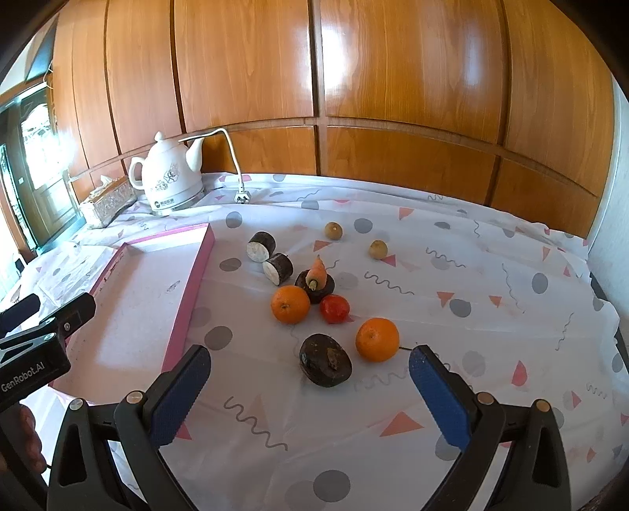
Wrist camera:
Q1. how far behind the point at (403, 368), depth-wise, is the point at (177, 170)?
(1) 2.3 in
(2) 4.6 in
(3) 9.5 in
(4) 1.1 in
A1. 3

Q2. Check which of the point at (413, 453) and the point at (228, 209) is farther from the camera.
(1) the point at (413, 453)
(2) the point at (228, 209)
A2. 2

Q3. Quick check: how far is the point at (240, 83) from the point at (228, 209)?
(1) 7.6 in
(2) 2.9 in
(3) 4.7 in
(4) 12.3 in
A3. 4

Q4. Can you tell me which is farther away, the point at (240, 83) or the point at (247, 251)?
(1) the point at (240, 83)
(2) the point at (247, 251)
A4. 1

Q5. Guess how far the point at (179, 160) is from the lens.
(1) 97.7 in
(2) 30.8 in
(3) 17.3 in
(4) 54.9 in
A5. 3

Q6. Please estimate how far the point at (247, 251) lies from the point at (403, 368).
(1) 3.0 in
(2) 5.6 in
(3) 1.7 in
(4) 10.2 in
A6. 4

